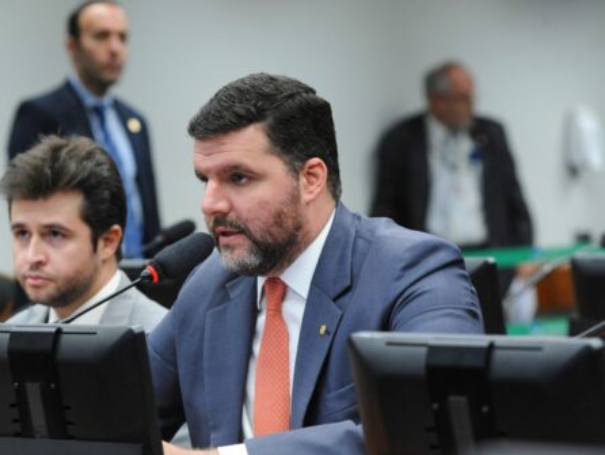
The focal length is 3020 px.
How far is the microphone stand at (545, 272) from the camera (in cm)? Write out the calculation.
Edge pixels: (503, 303), (590, 244)
Real size ≈ 33.6 cm
Apparent size = √((590 − 503)² + (303 − 244)²) = 105 px
Depth = focal length × real size / apparent size = 3020 × 33.6 / 105 = 966.4 cm
